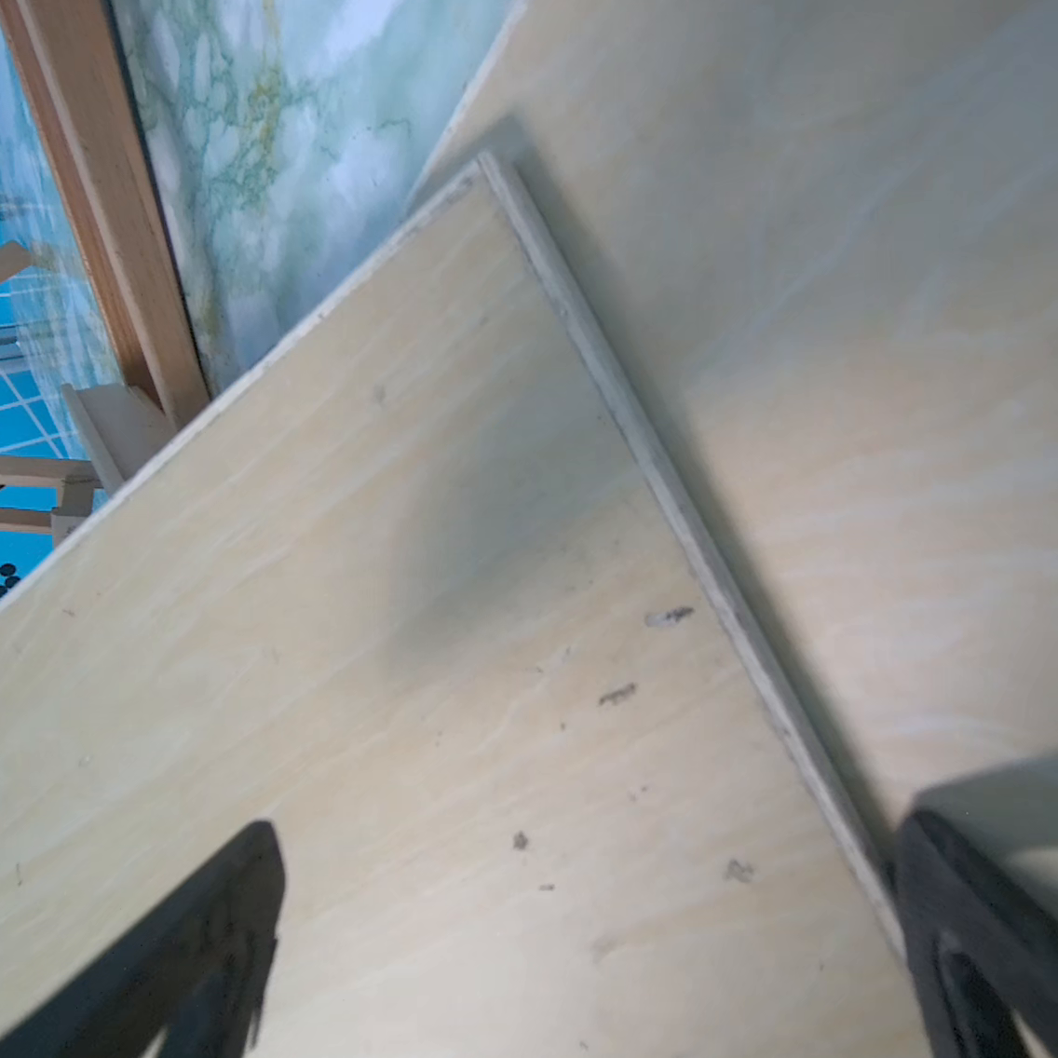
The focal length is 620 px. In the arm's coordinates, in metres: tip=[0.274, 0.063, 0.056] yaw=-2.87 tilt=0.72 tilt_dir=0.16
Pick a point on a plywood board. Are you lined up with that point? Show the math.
Plywood board: pixel (378, 630)
Where the gripper would land if it went straight down: (657, 768)
Offset right in the image ~ -0.058 m
Offset up in the image ~ 0.010 m
Image right, in the arm's axes = (cos(yaw), sin(yaw)) = (cos(-2.87), sin(-2.87)) = (-0.963, -0.268)
Image up, in the arm's axes = (-sin(yaw), cos(yaw)) = (0.268, -0.963)
Move = offset right * image right + offset up * image up = -0.058 * (-0.963, -0.268) + 0.010 * (0.268, -0.963) = (0.059, 0.006) m
Goal = tip + move = (0.274, 0.063) + (0.059, 0.006) = (0.333, 0.069) m
Length of the move = sqrt(0.059**2 + 0.006**2) = 0.059 m
Lined up (within 0.02 m)? 0.059 >= 0.02, so no
